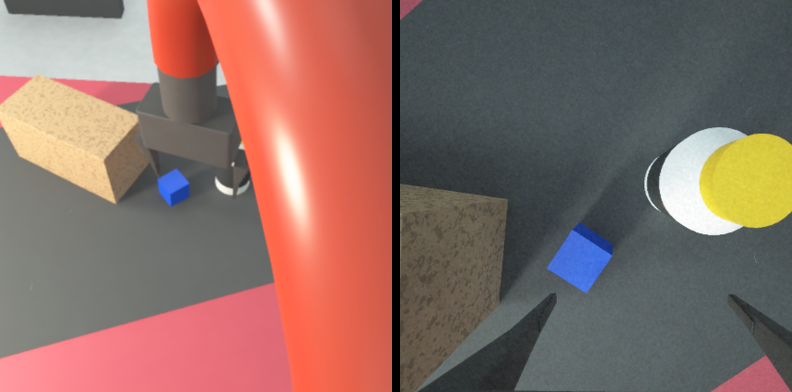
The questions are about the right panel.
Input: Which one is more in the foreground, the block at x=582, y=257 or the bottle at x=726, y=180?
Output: The bottle is closest.
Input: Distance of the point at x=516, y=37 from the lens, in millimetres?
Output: It's about 190 mm away.
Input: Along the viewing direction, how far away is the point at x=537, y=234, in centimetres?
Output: The depth is 19.4 cm.
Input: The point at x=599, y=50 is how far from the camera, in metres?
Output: 0.186 m.
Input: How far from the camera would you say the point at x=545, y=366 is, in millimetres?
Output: 199 mm or so.
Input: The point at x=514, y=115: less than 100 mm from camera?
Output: no
